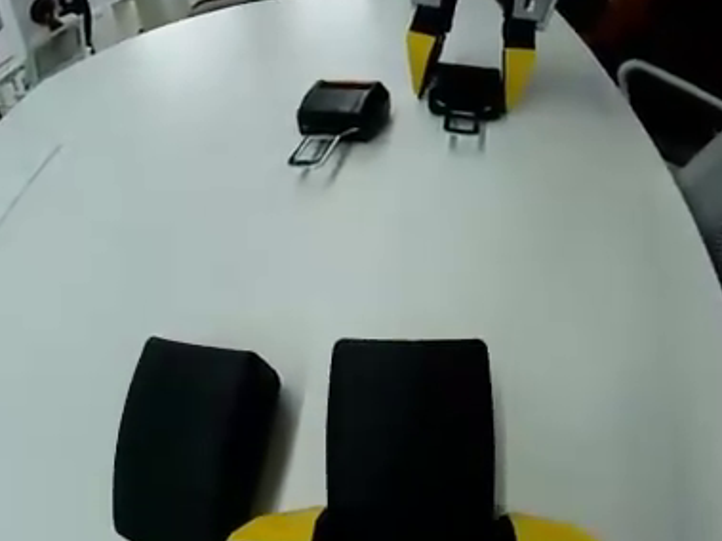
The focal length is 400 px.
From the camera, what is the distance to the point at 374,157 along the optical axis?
0.237 meters

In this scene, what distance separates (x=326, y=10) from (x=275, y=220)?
423mm

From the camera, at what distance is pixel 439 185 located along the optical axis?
21.5 cm

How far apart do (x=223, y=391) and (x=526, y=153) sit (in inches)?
8.47

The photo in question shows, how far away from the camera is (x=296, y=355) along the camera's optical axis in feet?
0.525

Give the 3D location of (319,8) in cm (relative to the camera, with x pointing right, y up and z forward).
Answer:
(-7.0, 37.2, 48.4)

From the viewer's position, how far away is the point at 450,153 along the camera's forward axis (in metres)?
0.234

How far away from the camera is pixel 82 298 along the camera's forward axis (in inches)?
7.75

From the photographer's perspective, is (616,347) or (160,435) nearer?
(160,435)

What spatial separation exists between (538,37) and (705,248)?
1.067 feet

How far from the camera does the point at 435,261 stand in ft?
0.599

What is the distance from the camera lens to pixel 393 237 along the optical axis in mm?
194

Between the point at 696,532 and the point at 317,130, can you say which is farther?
the point at 317,130

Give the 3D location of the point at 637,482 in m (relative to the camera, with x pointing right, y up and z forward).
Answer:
(0.102, -0.078, 0.109)

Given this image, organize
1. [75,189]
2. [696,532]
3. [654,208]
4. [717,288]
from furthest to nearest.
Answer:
[75,189], [654,208], [717,288], [696,532]

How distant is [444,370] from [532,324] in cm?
6.8

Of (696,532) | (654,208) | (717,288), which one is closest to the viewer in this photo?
(696,532)

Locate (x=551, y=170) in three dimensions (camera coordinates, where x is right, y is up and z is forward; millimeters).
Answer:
(112, 63, 219)

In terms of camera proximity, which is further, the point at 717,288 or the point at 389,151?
the point at 389,151

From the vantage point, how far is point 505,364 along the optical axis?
5.81 inches

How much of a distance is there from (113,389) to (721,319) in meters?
0.304

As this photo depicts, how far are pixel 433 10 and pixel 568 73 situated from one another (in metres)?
0.160

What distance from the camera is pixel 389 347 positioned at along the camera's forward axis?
116 mm
